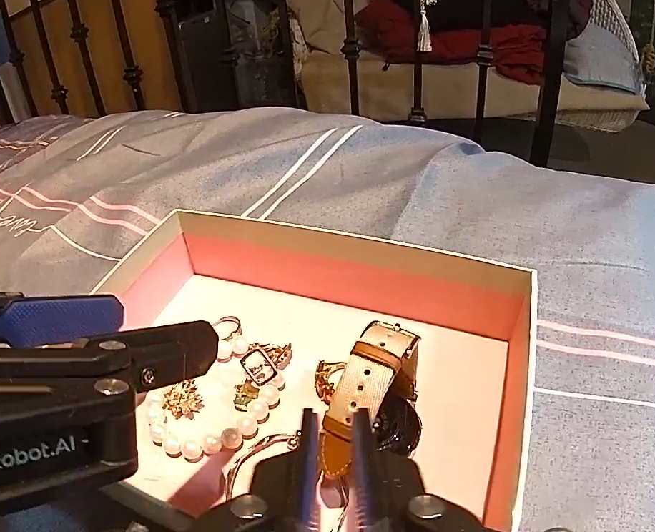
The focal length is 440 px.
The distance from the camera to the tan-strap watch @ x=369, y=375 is 0.141 meters.
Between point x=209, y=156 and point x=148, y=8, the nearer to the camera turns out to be point x=209, y=156.
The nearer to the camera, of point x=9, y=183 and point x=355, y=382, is point x=355, y=382.
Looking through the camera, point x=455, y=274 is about 0.202 meters away.
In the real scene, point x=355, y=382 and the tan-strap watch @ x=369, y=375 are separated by 0.005 meters, point to point.
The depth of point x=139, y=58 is 0.763 meters.
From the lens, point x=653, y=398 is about 0.169 meters away.
